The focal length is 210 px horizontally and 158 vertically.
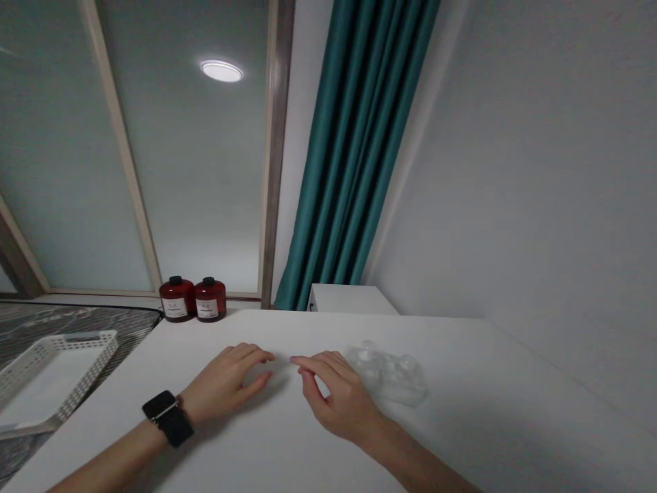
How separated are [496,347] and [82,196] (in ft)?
7.422

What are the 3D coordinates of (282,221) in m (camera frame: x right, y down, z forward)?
(-0.269, -0.195, 1.225)

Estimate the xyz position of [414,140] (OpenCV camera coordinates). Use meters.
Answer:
(0.420, -0.707, 1.174)

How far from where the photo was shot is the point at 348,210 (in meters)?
1.159

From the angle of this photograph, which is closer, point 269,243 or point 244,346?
point 244,346

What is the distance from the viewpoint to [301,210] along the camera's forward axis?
44.70 inches

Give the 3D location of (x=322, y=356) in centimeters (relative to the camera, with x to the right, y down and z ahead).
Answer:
(-1.0, 20.2, 29.6)

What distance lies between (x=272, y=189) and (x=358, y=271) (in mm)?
840

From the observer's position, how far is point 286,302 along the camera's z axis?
1494 millimetres

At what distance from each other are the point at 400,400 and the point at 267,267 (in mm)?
1191

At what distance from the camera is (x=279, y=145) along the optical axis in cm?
108.0

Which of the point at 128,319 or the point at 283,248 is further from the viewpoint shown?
the point at 283,248

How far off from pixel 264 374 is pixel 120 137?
1.585m

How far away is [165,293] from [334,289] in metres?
0.823

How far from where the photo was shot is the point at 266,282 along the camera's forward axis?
146.4cm

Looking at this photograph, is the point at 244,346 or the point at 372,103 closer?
the point at 244,346

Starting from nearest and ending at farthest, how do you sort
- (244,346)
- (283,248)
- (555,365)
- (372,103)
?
(244,346) → (555,365) → (372,103) → (283,248)

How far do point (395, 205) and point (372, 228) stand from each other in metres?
0.258

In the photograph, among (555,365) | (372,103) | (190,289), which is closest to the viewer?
(190,289)

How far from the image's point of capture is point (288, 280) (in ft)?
4.541

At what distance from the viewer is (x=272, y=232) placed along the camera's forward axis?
1295mm

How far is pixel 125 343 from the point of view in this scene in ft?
1.888

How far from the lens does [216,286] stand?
0.498m
